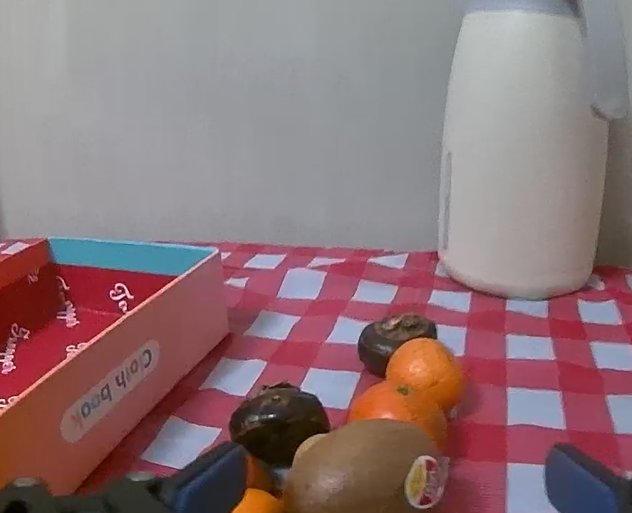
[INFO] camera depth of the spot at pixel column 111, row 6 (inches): 21.3
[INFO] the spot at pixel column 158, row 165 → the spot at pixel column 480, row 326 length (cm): 41.1
